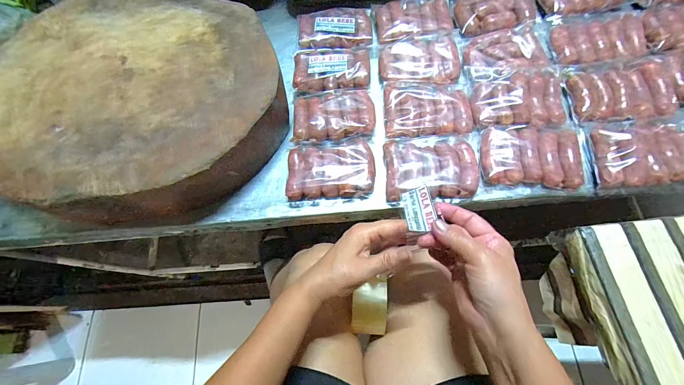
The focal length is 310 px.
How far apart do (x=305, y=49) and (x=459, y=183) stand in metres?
0.35

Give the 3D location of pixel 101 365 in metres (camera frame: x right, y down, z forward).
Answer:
(-0.798, 0.573, 1.011)

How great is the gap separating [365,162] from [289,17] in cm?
37.2

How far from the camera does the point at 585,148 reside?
0.45 m

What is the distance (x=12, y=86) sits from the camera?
45.1 cm

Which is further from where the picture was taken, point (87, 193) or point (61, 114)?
point (61, 114)

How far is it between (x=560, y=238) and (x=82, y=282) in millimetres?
1363

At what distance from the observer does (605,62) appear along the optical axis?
0.47m

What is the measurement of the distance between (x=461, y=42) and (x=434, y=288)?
1.358 ft

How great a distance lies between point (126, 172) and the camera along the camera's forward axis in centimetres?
39.2

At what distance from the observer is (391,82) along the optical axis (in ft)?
1.64

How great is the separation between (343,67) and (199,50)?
0.22 metres

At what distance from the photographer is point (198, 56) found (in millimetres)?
460

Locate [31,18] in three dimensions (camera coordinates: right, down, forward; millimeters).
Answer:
(-514, -289, 506)

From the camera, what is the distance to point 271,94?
426 millimetres

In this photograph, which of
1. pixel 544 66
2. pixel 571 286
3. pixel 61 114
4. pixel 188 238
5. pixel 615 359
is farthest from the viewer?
pixel 188 238

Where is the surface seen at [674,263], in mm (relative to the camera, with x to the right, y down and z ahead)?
(355, 76, 325)

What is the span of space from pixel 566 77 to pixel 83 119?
71.3 cm

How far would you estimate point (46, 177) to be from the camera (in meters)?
0.39

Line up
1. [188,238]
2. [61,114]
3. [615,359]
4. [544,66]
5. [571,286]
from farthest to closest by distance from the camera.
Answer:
[188,238] → [544,66] → [61,114] → [571,286] → [615,359]

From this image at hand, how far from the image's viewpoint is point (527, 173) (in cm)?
42.7

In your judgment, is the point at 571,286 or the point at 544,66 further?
the point at 544,66
